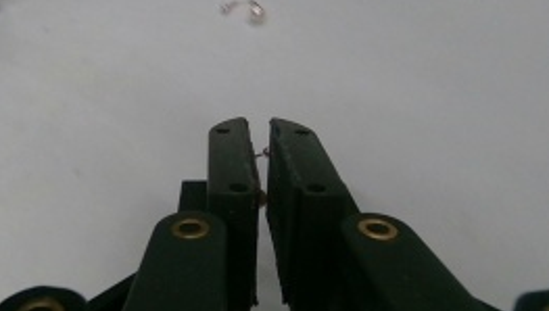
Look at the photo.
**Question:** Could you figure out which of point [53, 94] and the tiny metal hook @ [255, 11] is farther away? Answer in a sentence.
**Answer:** Ranking point [53, 94] and the tiny metal hook @ [255, 11] by depth, the farther comes out as the tiny metal hook @ [255, 11].

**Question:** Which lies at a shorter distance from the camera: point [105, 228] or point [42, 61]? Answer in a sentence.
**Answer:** In the depth comparison of point [105, 228] and point [42, 61], the closer one is point [105, 228].

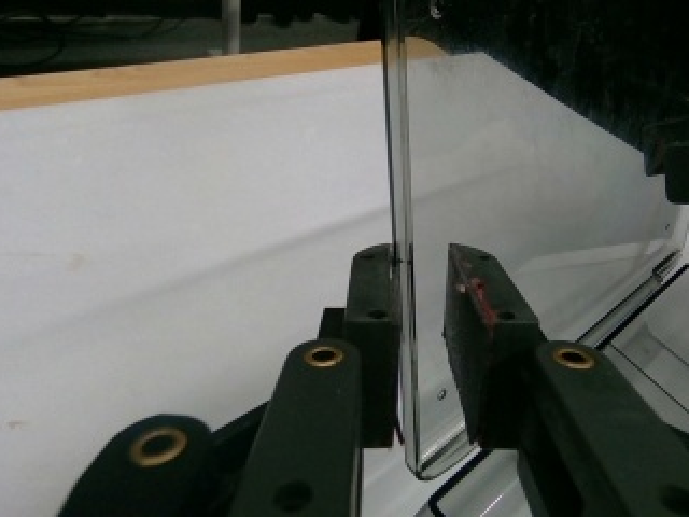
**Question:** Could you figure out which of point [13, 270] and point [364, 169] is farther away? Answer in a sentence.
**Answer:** Ranking point [13, 270] and point [364, 169] by depth, the farther comes out as point [364, 169].

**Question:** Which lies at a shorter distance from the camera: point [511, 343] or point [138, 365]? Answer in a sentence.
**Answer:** In the depth comparison of point [511, 343] and point [138, 365], the closer one is point [511, 343].

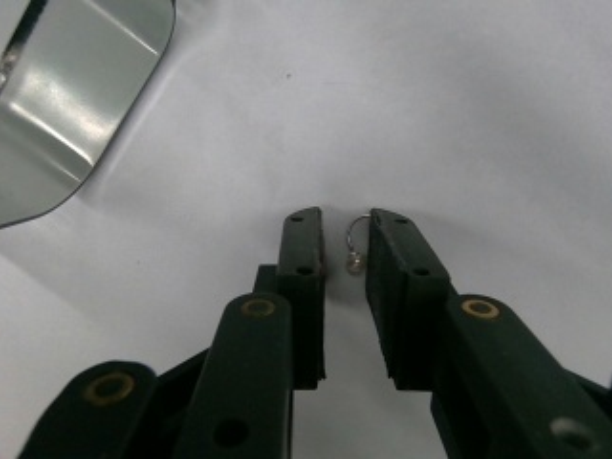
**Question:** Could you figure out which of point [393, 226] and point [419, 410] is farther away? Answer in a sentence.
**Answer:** Ranking point [393, 226] and point [419, 410] by depth, the farther comes out as point [419, 410].

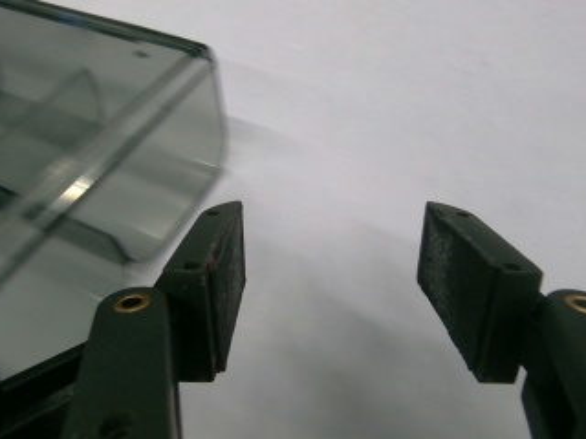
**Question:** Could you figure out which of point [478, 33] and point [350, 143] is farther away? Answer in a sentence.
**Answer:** Ranking point [478, 33] and point [350, 143] by depth, the farther comes out as point [478, 33].

